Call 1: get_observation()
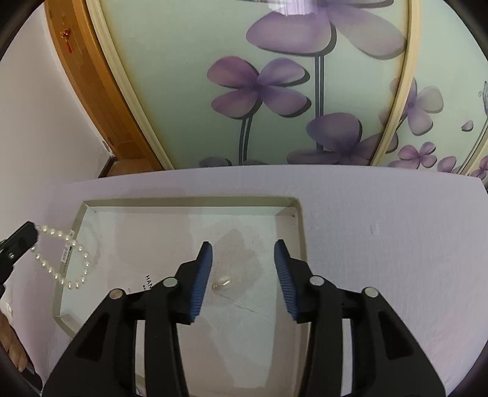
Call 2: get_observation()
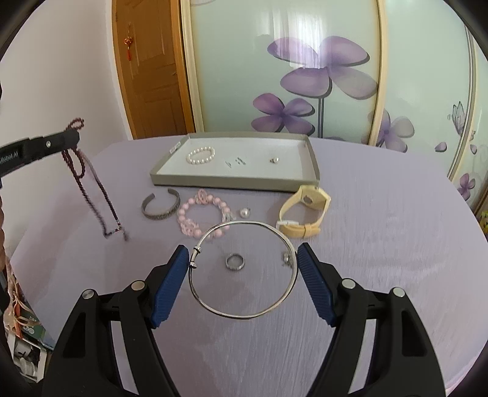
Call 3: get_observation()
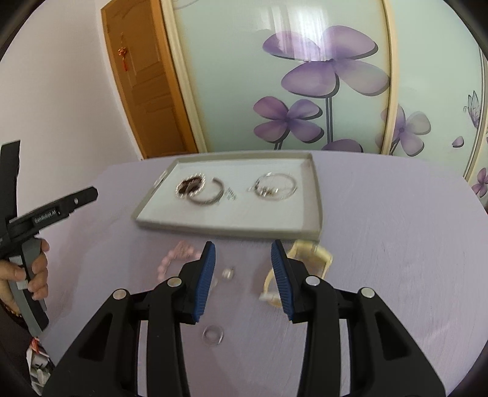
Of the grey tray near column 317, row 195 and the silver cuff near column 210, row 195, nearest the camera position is the grey tray.
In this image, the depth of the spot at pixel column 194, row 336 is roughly 6.2 inches.
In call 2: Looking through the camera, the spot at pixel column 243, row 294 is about 6.9 inches away.
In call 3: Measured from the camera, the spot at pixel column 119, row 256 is 9.9 inches away.
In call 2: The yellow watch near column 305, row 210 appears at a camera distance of 10.3 inches.
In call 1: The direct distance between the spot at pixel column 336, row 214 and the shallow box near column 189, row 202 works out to 6.1 inches.
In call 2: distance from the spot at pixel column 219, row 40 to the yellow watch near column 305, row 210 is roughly 29.5 inches
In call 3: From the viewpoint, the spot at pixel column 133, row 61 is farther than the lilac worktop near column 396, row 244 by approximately 32.7 inches.
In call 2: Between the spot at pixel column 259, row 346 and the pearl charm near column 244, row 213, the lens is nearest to the spot at pixel column 259, row 346.
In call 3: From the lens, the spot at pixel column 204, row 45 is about 20.3 inches away.
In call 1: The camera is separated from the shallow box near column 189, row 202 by 7.5 inches.
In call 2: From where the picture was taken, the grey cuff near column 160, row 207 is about 11.2 inches away.
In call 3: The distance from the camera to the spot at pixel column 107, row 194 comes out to 16.4 inches.
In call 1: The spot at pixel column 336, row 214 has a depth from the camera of 7.0 inches.
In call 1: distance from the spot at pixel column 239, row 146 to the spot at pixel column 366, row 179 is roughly 19.2 inches
